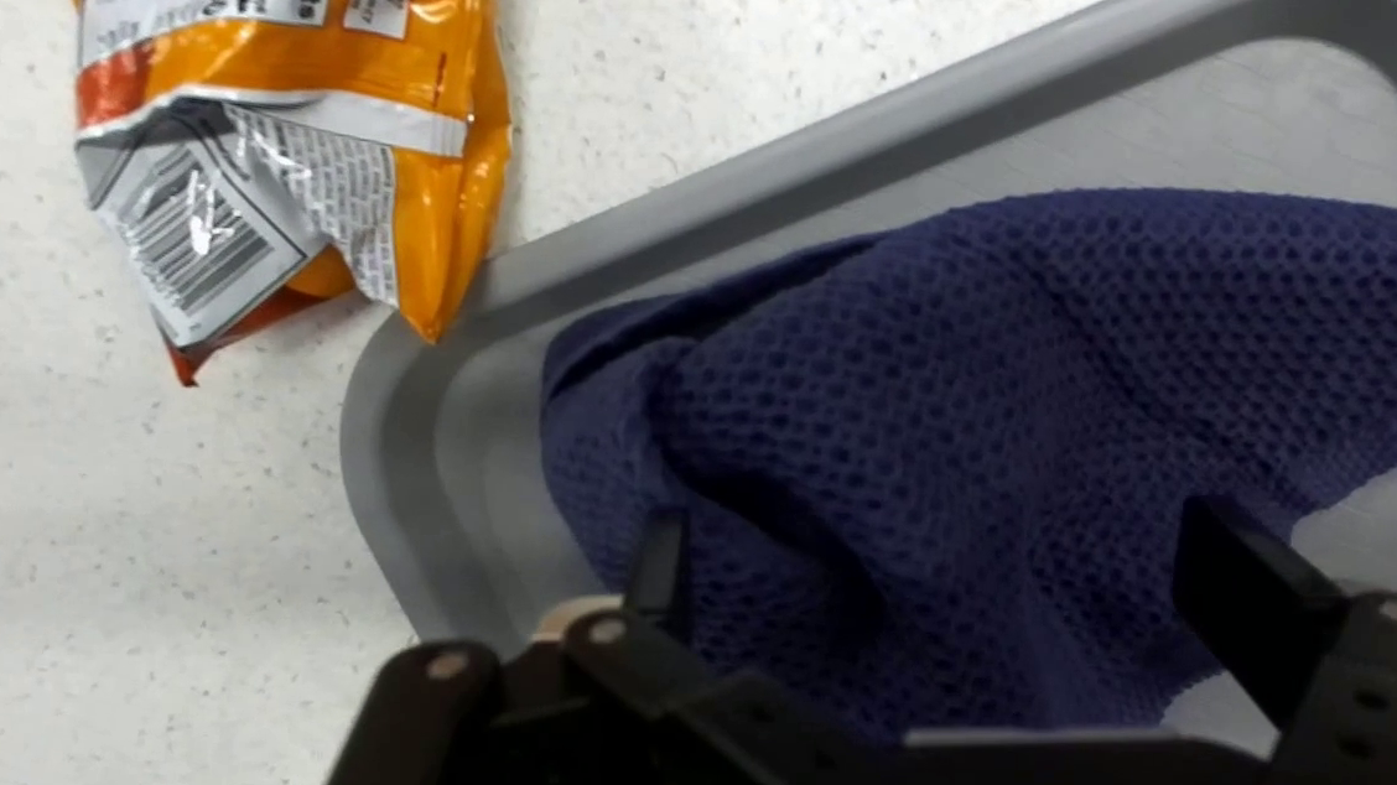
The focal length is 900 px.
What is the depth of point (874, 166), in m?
0.215
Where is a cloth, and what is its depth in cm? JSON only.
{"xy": [981, 373], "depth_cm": 17.8}
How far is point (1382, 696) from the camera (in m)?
0.091
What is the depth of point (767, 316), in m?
0.171
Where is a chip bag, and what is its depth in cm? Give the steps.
Position in the image: (325, 135)
Edge pixels: (87, 193), (502, 193)
Size in the image = 502 - 87 = 415 px
Real size ~ 9.3 cm
Distance from the camera = focal length * real size / size in the image = 900 * 9.3 / 415 = 20.2 cm
